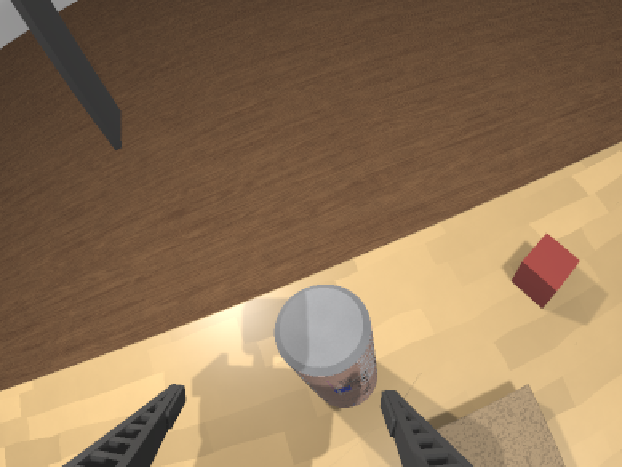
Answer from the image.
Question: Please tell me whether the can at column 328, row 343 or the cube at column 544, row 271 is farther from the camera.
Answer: the cube

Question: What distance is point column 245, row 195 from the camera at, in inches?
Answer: approx. 56.0 in

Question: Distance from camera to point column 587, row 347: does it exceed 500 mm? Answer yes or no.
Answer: no

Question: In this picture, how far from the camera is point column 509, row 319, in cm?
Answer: approx. 32.5 cm

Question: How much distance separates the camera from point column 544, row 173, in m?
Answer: approx. 1.252 m

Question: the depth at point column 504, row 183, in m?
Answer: approx. 1.261 m

